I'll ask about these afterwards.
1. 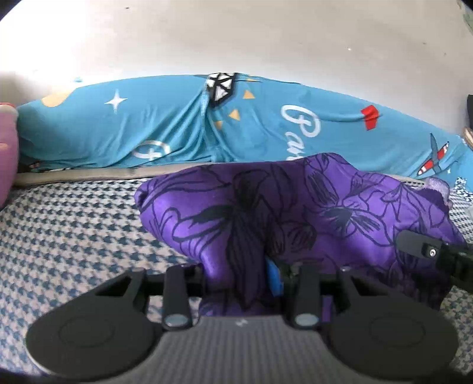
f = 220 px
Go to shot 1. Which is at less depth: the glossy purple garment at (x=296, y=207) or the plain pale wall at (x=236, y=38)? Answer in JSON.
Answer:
{"result": "glossy purple garment"}
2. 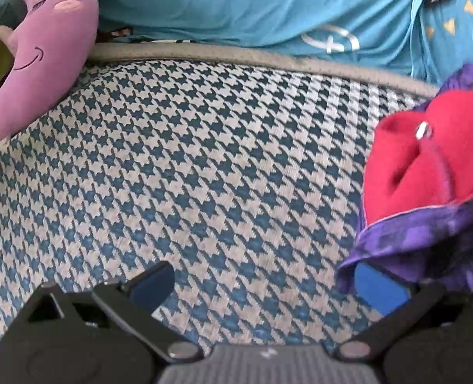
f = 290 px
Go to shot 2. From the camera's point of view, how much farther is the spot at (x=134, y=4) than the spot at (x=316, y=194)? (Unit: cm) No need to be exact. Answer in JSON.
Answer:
{"result_cm": 11}
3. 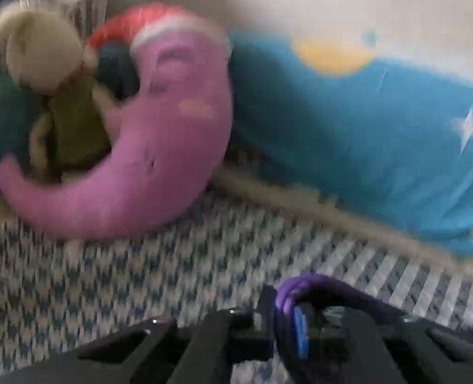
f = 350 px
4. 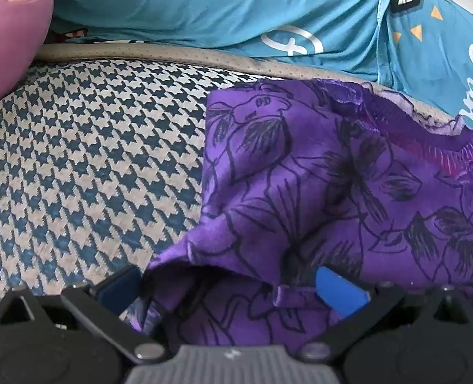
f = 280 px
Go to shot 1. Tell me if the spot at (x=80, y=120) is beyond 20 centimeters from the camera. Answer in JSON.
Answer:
{"result": true}
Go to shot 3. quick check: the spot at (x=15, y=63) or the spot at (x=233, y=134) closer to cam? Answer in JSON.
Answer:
{"result": "spot at (x=15, y=63)"}
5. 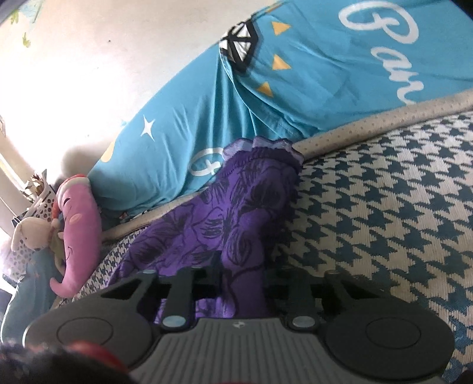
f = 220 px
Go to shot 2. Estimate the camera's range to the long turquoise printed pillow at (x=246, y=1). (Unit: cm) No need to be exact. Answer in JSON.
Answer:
{"result_cm": 33}
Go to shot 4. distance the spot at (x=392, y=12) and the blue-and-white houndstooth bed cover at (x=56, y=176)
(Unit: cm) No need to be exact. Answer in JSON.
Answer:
{"result_cm": 41}
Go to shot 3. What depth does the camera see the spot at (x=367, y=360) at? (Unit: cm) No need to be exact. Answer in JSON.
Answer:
{"result_cm": 7}
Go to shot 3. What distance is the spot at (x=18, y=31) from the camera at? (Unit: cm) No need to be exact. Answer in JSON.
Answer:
{"result_cm": 32}
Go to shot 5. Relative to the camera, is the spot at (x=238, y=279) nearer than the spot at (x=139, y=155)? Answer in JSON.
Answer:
{"result": true}
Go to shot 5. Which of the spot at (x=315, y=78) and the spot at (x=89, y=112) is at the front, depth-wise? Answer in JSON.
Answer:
{"result": "spot at (x=315, y=78)"}
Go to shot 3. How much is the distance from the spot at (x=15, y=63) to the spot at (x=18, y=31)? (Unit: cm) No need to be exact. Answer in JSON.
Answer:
{"result_cm": 4}
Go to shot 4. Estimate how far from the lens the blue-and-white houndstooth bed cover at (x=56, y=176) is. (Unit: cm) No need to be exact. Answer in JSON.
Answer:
{"result_cm": 21}
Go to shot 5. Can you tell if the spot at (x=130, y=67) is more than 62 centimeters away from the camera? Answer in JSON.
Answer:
{"result": false}
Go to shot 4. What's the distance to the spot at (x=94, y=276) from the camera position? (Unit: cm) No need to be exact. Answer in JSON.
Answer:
{"result_cm": 16}
